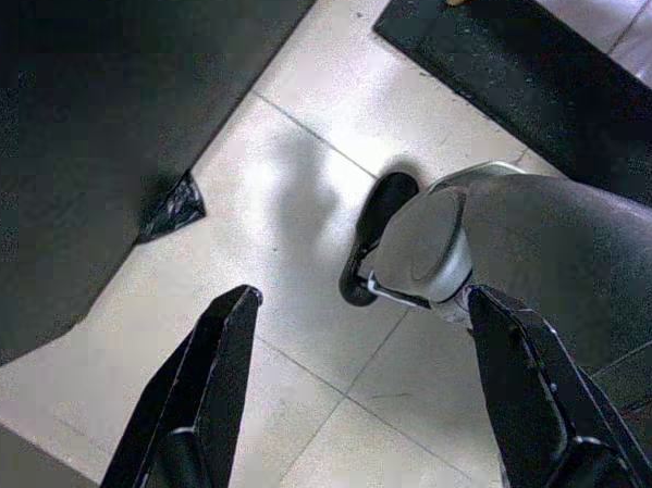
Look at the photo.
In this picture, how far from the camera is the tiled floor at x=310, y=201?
60.2 centimetres

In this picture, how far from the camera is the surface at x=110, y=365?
63.1 centimetres

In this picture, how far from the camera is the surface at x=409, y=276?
30.0 centimetres

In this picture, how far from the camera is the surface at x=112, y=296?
61.8 centimetres

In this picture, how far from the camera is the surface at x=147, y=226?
59.7 centimetres

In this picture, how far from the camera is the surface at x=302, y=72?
57.6 centimetres

